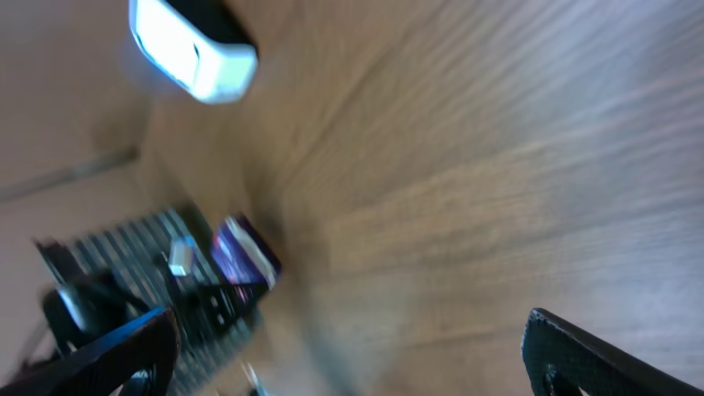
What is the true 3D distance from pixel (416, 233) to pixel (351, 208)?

Measured in 3D, the distance from pixel (416, 233) to pixel (351, 208) is 0.09 m.

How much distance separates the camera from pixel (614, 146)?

The camera is separated from pixel (614, 146) by 0.22 m.

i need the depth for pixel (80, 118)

From where the picture was taken, pixel (80, 118) is about 0.67 m away.

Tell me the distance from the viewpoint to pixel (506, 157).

Pixel (506, 157) has a depth from the camera of 0.28 m.

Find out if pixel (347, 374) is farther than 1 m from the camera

no

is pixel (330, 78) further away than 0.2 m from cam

yes

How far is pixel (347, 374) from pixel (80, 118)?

The direct distance between pixel (347, 374) and pixel (80, 118) works out to 0.69 m.

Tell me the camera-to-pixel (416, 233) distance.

The range from the camera to pixel (416, 233) is 0.38 m.

